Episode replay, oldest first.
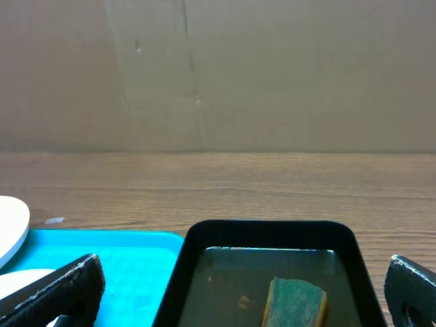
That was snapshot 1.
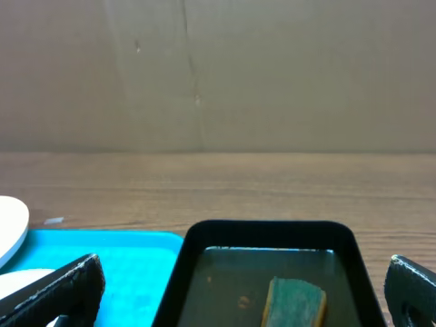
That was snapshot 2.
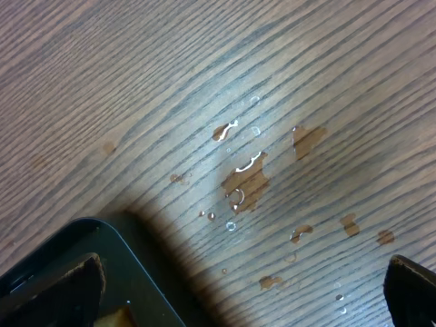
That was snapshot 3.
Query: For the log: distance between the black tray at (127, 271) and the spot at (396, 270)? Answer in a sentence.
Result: Going straight from the black tray at (127, 271) to the spot at (396, 270) covers 20.2 centimeters.
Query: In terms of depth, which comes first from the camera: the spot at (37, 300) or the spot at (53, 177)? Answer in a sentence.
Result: Between the spot at (37, 300) and the spot at (53, 177), the one closer to the camera is the spot at (37, 300).
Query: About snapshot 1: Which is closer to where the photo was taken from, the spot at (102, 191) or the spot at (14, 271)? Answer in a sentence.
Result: Of the spot at (102, 191) and the spot at (14, 271), the camera is closer to the spot at (14, 271).
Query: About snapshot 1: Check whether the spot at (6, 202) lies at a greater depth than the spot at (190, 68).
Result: no
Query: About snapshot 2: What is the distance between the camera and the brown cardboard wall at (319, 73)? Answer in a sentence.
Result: The depth of the brown cardboard wall at (319, 73) is 53.6 centimeters.
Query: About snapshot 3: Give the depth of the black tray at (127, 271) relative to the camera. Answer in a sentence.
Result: The scene depth at the black tray at (127, 271) is 23.5 centimeters.
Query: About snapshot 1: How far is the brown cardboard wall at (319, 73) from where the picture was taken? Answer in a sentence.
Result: Along the camera's viewing axis, the brown cardboard wall at (319, 73) is 53.7 centimeters out.
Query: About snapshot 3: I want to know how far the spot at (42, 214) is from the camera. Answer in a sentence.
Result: As far as I can tell, the spot at (42, 214) is 24.8 centimeters from the camera.
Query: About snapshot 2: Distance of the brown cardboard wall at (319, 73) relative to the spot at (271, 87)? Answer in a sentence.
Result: The segment joining the spot at (271, 87) and the brown cardboard wall at (319, 73) has a length of 9.3 centimeters.
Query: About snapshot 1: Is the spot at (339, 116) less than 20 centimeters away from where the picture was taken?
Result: no
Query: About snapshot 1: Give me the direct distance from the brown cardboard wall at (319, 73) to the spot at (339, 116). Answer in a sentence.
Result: In the real scene, the brown cardboard wall at (319, 73) and the spot at (339, 116) are separated by 9.4 centimeters, point to point.
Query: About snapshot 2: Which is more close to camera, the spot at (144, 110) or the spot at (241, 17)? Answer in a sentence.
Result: Of the spot at (144, 110) and the spot at (241, 17), the lower depth value goes to the spot at (241, 17).
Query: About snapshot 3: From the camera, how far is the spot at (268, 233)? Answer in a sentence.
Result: The z-distance from the camera to the spot at (268, 233) is 21.4 centimeters.
